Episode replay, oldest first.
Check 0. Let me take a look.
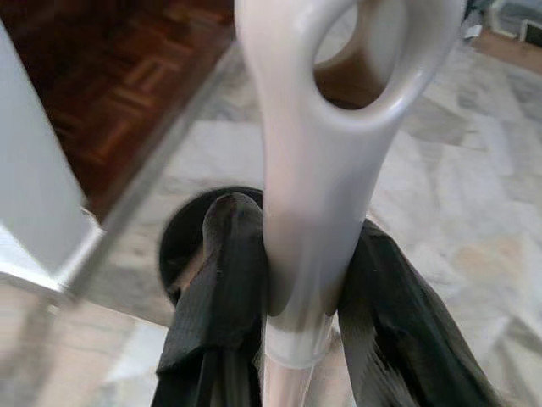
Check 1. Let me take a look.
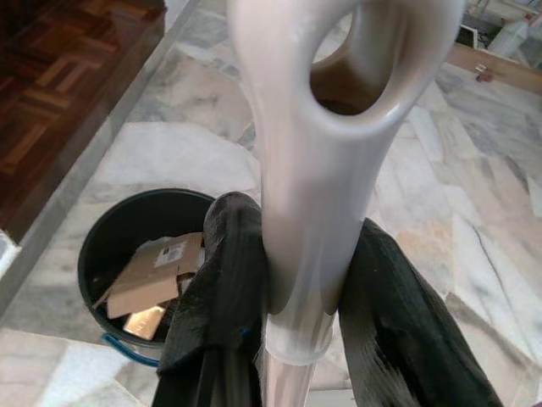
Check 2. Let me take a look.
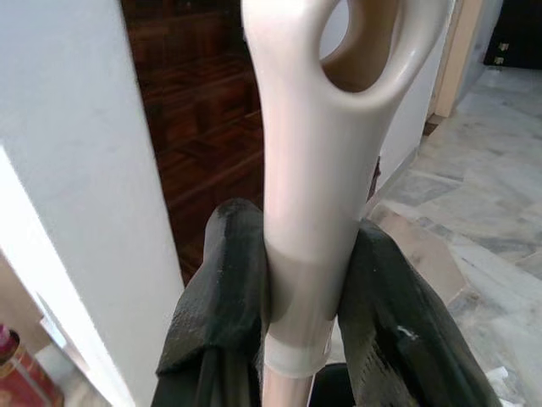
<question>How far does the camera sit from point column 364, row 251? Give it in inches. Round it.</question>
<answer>It's 3 inches away.</answer>
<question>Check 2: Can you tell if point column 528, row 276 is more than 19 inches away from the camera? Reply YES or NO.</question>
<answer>YES</answer>
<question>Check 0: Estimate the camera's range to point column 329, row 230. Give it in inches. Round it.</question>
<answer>3 inches from the camera.</answer>
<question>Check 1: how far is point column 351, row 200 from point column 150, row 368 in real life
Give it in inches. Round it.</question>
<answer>Close to 31 inches.</answer>
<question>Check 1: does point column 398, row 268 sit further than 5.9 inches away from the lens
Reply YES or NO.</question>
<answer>NO</answer>
